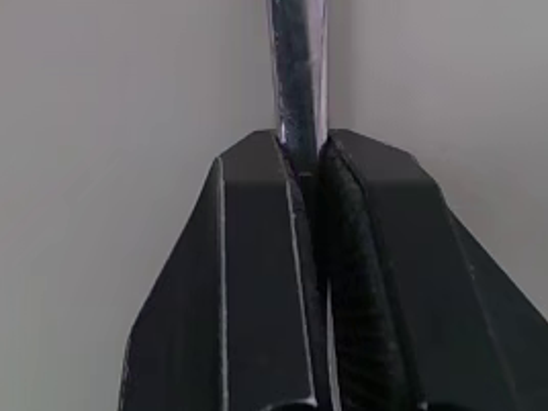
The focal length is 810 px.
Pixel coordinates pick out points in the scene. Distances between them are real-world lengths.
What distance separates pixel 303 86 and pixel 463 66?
20 millimetres

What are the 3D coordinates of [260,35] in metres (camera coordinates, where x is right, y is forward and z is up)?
(-0.002, 0.102, 0.022)

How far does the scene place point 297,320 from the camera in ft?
0.22

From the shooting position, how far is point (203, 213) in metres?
0.07

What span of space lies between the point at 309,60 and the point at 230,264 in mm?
40

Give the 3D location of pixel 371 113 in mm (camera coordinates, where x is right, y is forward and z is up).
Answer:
(12, 101, 12)

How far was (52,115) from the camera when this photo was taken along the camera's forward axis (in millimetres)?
102

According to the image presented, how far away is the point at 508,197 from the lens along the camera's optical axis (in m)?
0.10

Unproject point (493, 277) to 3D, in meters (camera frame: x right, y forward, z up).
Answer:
(0.018, 0.072, -0.006)

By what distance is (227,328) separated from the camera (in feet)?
0.21

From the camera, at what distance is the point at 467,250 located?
7.3 cm

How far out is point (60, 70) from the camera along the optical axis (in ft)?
0.33

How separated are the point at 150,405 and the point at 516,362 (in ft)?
0.09

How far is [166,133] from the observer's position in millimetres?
102

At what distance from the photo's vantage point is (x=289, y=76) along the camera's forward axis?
101mm
